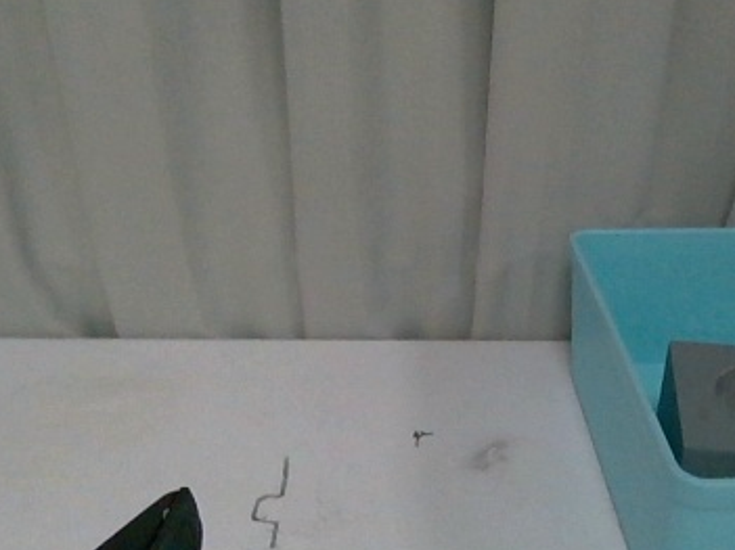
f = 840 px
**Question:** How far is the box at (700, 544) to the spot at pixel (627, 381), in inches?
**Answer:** Best guess: 3 in.

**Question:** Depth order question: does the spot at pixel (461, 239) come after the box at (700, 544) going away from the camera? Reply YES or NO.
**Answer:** YES

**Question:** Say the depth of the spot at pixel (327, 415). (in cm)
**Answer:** 54 cm.

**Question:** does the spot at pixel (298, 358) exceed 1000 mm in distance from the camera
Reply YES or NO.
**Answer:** NO

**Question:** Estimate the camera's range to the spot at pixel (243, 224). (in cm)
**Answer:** Looks like 57 cm.

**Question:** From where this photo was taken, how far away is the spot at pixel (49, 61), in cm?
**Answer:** Depth: 52 cm.

